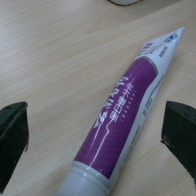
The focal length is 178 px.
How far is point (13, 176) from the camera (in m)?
0.127
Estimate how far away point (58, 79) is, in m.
0.184
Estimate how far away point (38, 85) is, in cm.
18.0
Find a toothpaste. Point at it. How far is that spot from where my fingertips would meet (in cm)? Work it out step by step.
Where the fingertips would meet: pixel (96, 109), depth ≈ 11.4 cm
Toothpaste: pixel (125, 110), depth ≈ 12.5 cm
Forward = object depth - fingertip depth = 12.5 - 11.4 = 1.1 cm
Right of the fingertips ≈ 2.1 cm
Down from the fingertips ≈ 0.1 cm
Straight-line distance = √(forward² + right² + down²) = √(1.1² + 2.1² + 0.1²) = 2.4 cm
